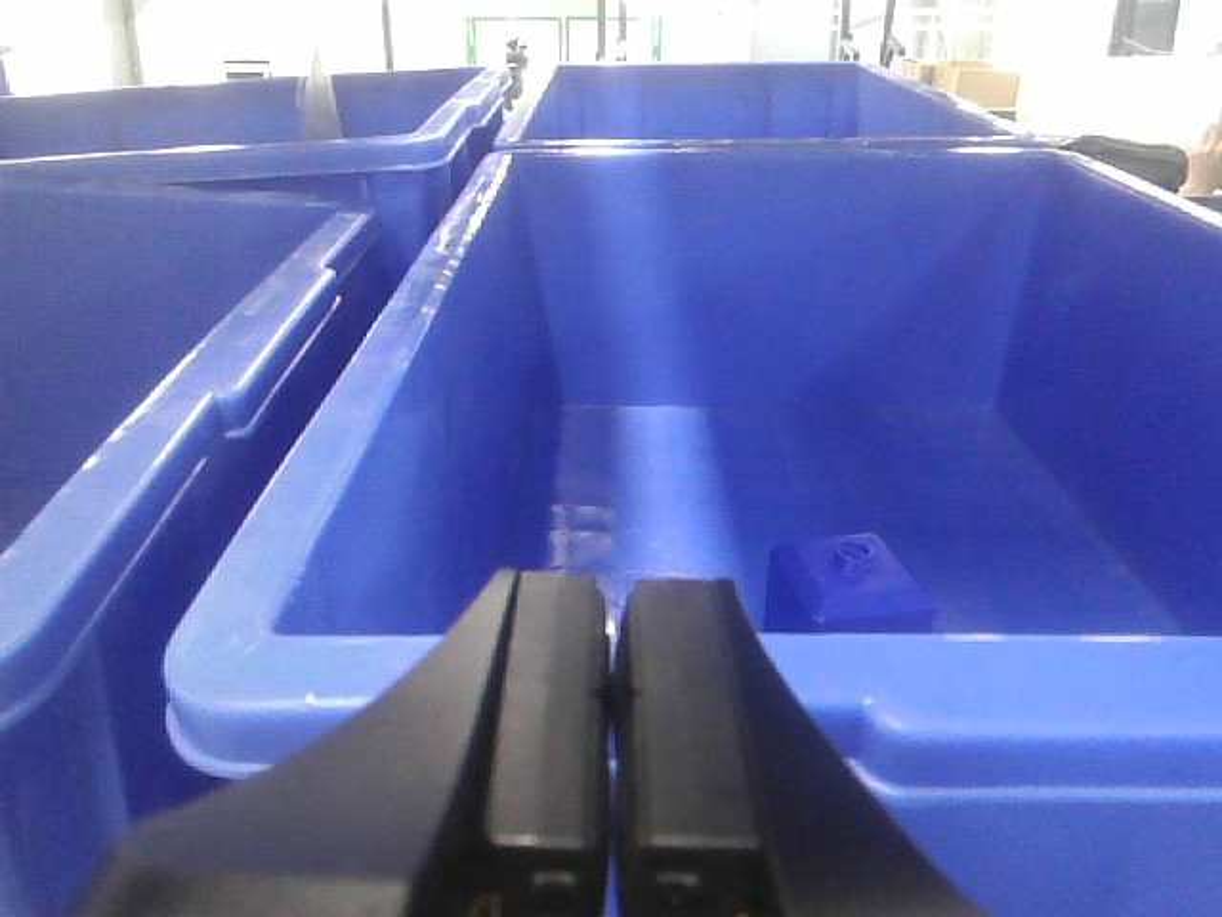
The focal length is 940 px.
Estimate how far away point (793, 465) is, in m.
0.556
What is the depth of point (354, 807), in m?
0.066
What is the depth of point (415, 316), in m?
0.314
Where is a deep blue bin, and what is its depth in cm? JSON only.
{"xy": [592, 100], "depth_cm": 102.3}
